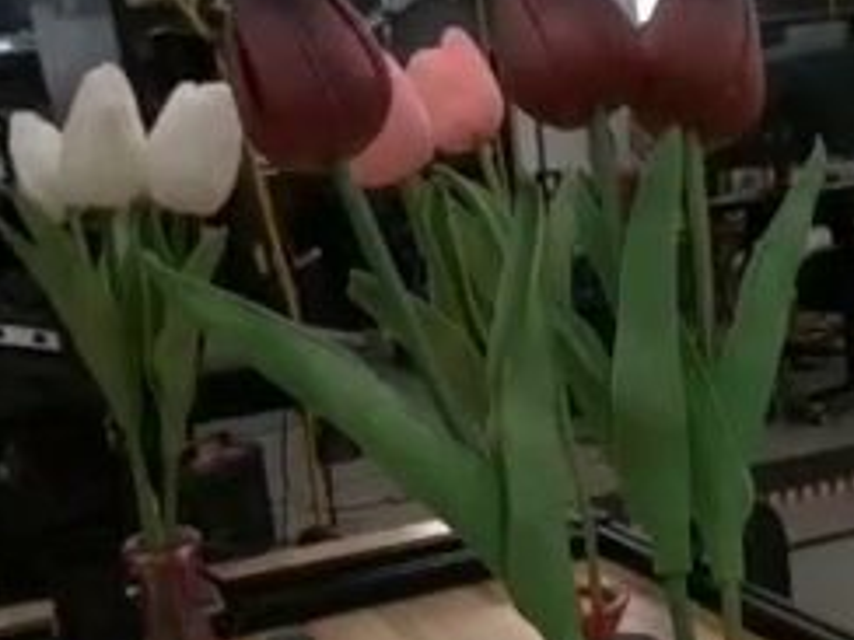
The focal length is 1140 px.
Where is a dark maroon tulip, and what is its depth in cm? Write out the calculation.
Pixel: (306, 64)
Edges: (243, 113), (351, 14)
Apparent size = sqrt((351 - 243)^2 + (113 - 14)^2) = 147 px
Physical size ≈ 3.0 cm
Distance from the camera = focal length * physical size / apparent size = 1140 * 3.0 / 147 = 23.3 cm
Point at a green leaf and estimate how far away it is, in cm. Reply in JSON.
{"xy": [750, 354], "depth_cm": 26.1}
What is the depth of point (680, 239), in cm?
26.2
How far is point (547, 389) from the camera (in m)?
0.26
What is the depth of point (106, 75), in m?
0.40
